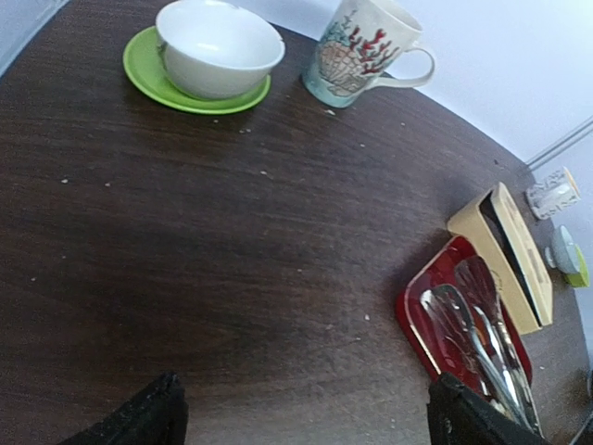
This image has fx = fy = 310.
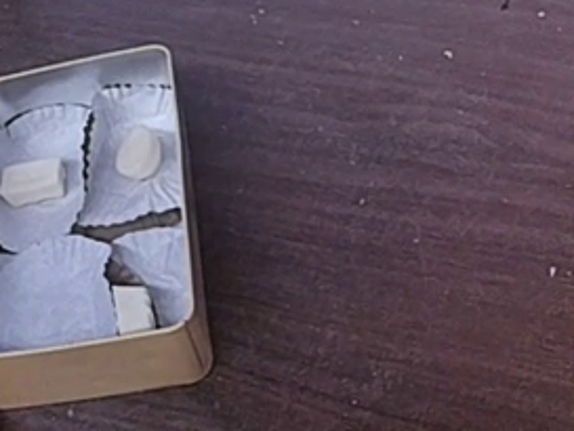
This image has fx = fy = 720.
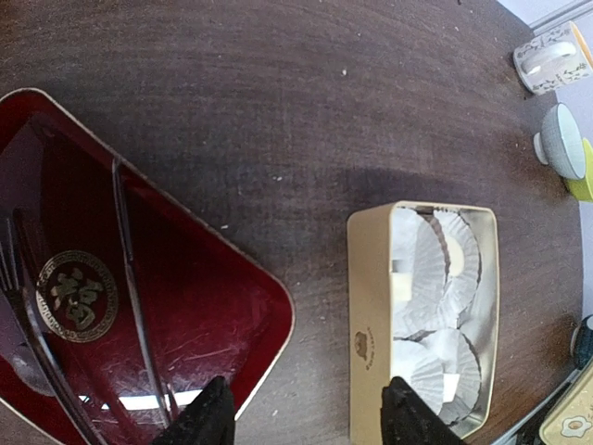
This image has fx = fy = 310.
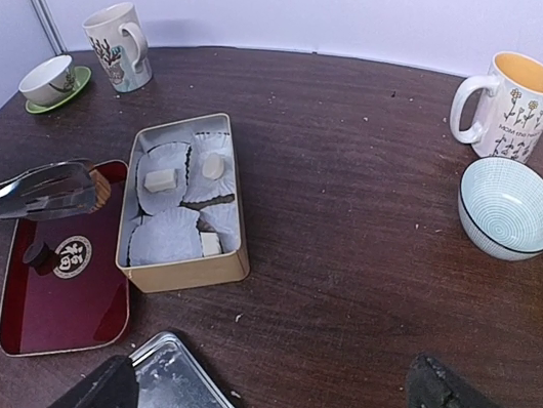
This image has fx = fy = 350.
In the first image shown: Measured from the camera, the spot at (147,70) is 9.2 in away.
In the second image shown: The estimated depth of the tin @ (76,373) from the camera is 11.7 in.
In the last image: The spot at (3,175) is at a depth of 18.0 in.
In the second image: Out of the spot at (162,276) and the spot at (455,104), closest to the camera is the spot at (162,276).
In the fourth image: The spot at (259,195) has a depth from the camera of 14.9 in.
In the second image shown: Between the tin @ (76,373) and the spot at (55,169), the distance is 5.3 in.
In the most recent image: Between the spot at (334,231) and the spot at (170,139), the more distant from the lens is the spot at (170,139).
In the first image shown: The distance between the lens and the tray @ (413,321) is 9.8 in.
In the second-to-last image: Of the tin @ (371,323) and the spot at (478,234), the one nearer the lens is the tin @ (371,323).
